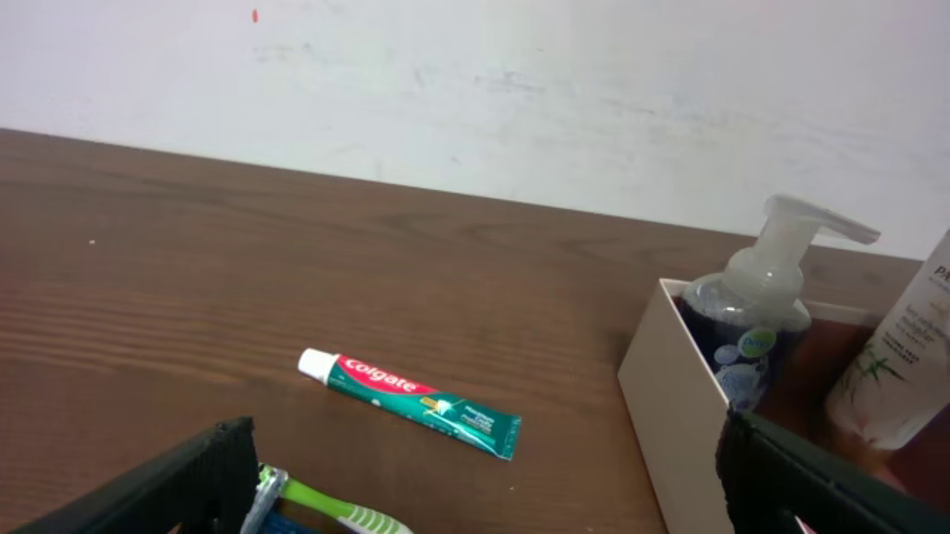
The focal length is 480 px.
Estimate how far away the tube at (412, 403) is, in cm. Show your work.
Actual size ≈ 14.6 cm
Edges: (298, 363), (515, 439)
Apparent size = √((515 − 298)² + (439 − 363)²) = 230 px
Depth = focal length × actual size / apparent size = 480 × 14.6 / 230 = 30.5 cm
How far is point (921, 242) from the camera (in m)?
0.693
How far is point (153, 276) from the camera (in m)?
0.378
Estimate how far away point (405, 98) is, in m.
0.545
